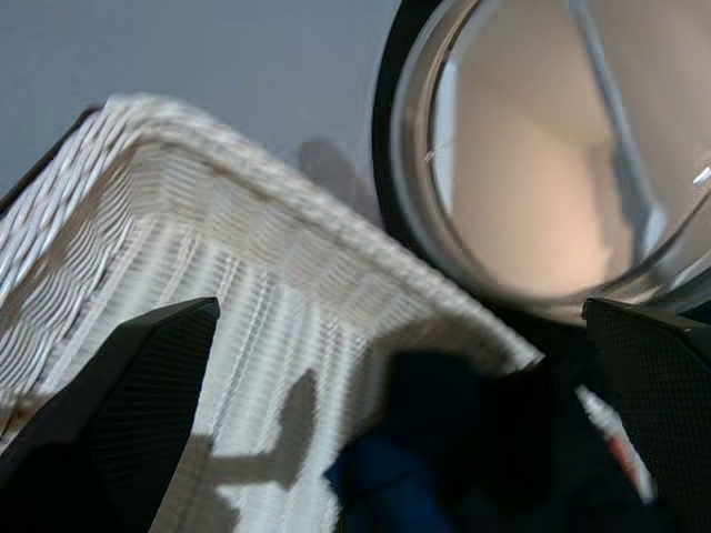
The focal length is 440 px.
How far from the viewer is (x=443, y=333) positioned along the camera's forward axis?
0.25m

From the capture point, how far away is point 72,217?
0.517ft

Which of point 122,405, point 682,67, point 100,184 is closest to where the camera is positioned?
point 122,405

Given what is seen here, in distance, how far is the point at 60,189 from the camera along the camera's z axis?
0.15m

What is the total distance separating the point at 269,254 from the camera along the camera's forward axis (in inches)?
8.64

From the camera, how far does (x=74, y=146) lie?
153 mm

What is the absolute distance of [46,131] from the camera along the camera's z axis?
537mm

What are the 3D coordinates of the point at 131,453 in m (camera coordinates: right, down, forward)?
(-0.038, 0.032, 0.074)

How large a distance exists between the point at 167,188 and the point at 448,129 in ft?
0.72

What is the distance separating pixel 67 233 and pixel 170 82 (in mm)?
583

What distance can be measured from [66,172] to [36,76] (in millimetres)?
547

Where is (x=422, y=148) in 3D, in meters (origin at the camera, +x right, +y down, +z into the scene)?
(0.057, -0.096, 0.341)

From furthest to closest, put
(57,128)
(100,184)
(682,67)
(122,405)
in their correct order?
(57,128) > (682,67) > (100,184) > (122,405)

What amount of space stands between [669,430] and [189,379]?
9.4cm

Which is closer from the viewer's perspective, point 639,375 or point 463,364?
point 639,375

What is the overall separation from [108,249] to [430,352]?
0.18 meters

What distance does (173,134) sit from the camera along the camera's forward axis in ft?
0.57

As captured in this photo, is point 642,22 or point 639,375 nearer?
point 639,375

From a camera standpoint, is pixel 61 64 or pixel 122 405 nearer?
pixel 122 405

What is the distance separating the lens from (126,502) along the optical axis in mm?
73

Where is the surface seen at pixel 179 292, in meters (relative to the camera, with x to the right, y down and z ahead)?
(-0.083, 0.011, 0.211)

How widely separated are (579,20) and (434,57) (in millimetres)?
98

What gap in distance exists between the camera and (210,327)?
0.10m
